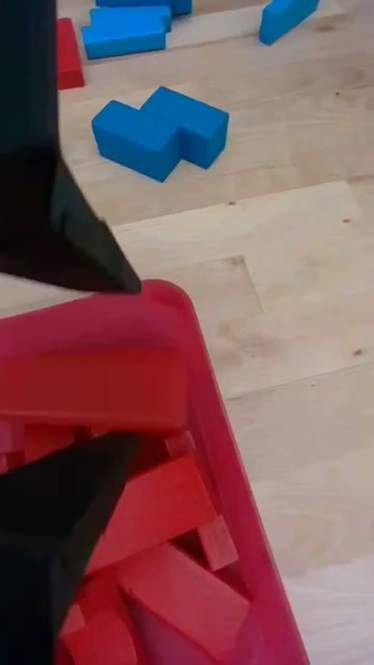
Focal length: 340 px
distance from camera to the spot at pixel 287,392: 20.1 cm
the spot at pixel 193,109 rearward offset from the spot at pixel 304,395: 4.6 cm
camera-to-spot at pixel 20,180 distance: 3.9 cm
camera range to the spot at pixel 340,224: 24.4 cm
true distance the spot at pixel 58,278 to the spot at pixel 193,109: 22.4 cm
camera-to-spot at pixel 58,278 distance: 8.6 cm
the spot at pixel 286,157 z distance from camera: 26.6 cm
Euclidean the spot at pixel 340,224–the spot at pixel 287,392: 13.3 cm
